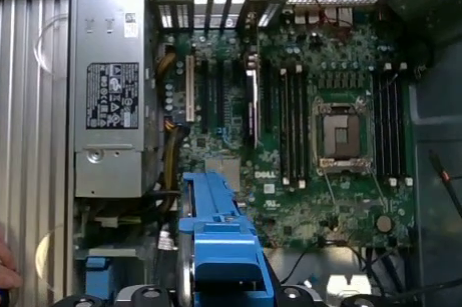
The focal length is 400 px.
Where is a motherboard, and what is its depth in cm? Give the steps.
Position in the image: (291, 108)
Edge pixels: (285, 18), (292, 246)
Size in the image = sqrt((292 - 285)**2 + (246 - 18)**2) = 228 px
Physical size ~ 30.0 cm
Distance from the camera = focal length * physical size / size in the image = 400 * 30.0 / 228 = 52.6 cm
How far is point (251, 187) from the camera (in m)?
0.52
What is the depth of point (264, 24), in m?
0.51
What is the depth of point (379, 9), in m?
0.50
